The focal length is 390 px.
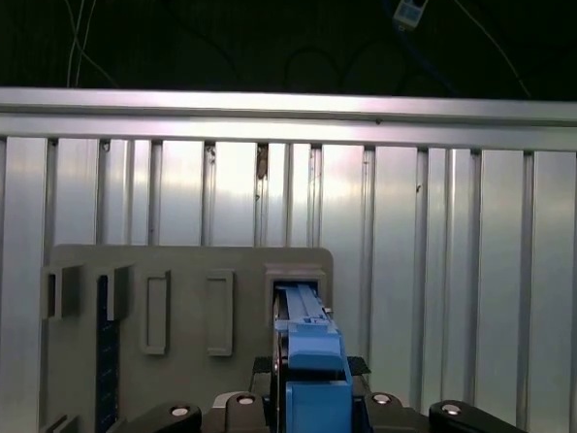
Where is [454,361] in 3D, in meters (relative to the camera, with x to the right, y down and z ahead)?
(0.124, 0.109, 0.286)

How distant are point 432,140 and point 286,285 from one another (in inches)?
6.18

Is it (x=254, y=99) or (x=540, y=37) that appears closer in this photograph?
(x=254, y=99)

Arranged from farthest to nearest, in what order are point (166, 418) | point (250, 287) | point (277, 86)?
point (277, 86), point (250, 287), point (166, 418)

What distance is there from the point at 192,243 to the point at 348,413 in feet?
0.643

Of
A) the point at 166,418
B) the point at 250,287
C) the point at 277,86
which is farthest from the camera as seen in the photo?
the point at 277,86

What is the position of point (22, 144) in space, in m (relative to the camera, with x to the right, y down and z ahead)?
(-0.202, -0.055, 0.287)

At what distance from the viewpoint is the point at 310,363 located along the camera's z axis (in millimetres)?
121

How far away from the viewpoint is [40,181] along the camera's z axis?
0.940 ft

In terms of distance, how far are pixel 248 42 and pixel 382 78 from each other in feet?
1.314

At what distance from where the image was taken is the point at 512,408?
285mm

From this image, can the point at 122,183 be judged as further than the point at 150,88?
No

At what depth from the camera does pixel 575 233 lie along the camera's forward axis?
0.957 feet

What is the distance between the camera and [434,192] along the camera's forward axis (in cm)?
29.1

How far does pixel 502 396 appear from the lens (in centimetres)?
28.5

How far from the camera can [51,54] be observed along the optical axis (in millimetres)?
1132

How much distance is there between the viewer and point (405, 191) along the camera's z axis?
0.951ft

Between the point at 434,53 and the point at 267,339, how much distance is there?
1101 millimetres

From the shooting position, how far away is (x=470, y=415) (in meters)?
0.103

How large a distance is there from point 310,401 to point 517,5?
1.375 metres

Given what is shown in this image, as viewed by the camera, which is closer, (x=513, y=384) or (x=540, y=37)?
(x=513, y=384)

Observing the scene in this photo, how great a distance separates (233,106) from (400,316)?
0.659 feet

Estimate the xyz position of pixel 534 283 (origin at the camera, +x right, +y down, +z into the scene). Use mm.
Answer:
(185, 50, 289)
